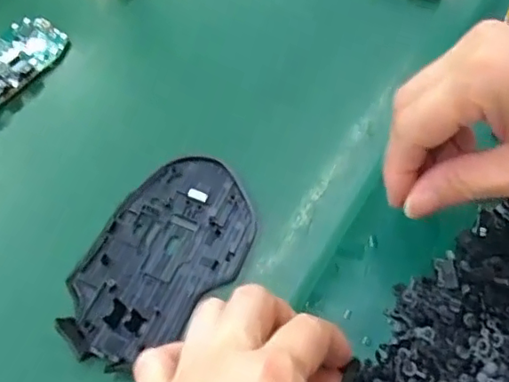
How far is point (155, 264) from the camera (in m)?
0.290
